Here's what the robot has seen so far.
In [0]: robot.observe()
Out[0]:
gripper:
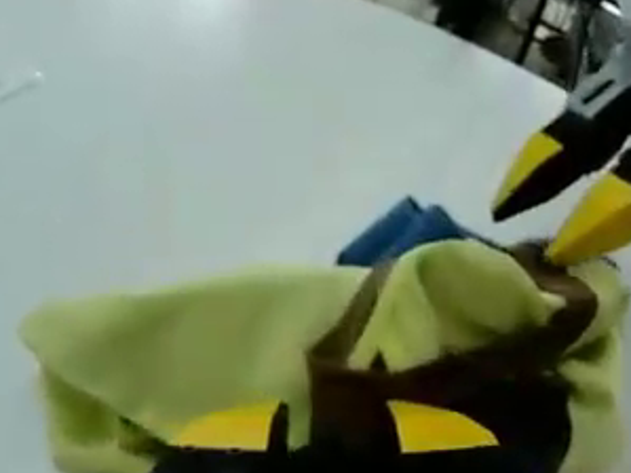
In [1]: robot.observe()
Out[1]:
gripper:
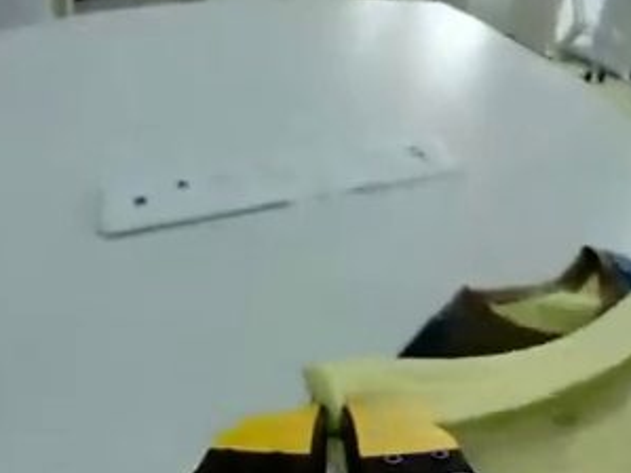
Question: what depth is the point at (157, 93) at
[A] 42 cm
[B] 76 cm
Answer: [A]

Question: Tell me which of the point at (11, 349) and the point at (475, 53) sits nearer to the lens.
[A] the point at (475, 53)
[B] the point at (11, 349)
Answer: [B]

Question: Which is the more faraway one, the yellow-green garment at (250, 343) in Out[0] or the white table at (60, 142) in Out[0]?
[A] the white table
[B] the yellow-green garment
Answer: [A]

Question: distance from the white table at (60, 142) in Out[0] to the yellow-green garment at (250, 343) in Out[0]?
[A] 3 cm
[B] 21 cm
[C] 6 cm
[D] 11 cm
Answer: [B]

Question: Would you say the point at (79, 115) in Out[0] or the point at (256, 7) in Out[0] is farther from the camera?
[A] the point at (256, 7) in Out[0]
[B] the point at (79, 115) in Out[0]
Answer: [A]

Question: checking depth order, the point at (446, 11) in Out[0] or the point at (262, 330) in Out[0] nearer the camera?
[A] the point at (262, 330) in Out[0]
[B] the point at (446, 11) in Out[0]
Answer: [A]

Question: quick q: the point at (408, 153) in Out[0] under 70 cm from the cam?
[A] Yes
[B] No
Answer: [A]

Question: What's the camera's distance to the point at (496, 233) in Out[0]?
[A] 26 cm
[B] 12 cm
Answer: [A]

